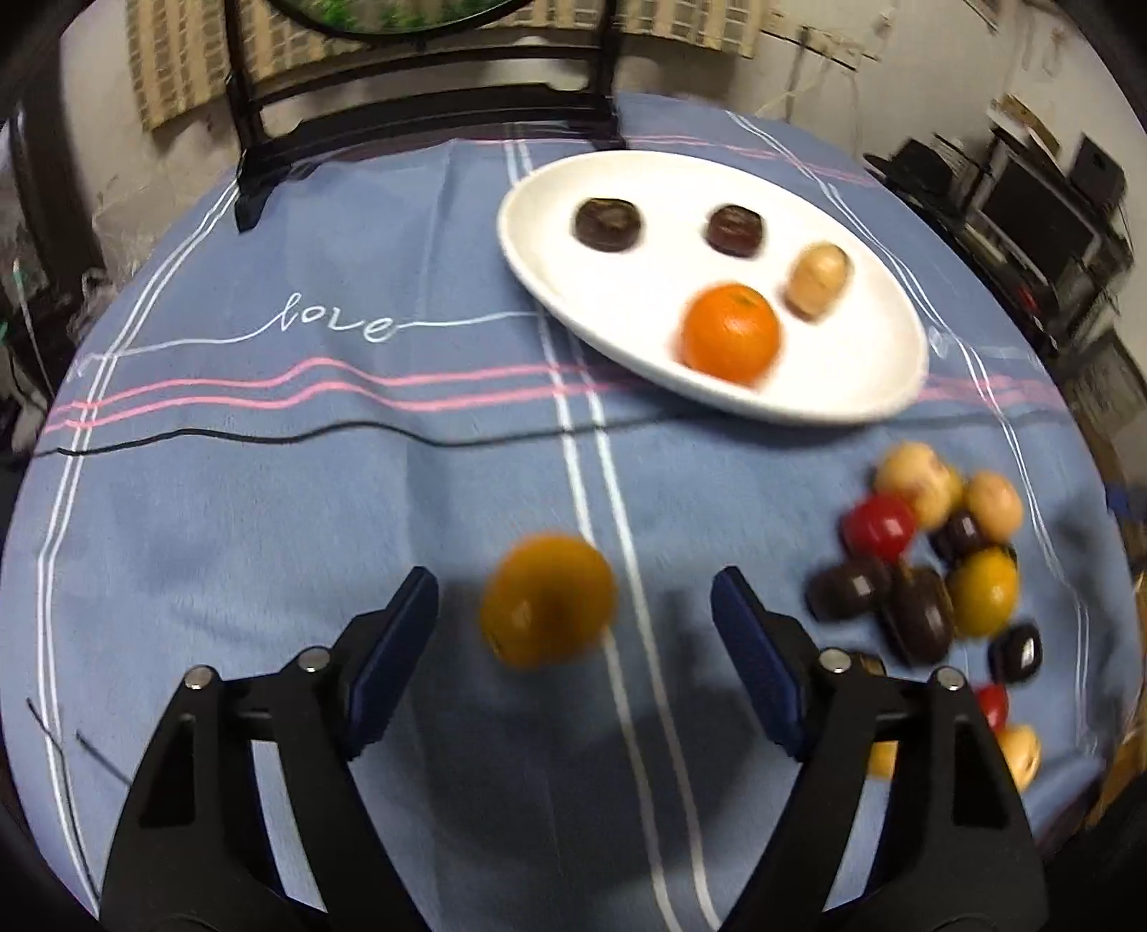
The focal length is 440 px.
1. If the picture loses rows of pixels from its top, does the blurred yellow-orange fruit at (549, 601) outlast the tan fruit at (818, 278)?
yes
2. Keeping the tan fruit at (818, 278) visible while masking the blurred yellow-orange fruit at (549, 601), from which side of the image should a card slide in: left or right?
left
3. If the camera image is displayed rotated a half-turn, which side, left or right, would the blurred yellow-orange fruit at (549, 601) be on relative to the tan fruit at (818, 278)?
right
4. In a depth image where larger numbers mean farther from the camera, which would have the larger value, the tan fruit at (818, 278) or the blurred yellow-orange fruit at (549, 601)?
the tan fruit
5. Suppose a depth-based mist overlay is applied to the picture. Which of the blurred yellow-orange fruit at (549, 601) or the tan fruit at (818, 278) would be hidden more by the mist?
the tan fruit
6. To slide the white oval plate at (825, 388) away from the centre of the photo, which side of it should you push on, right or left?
left
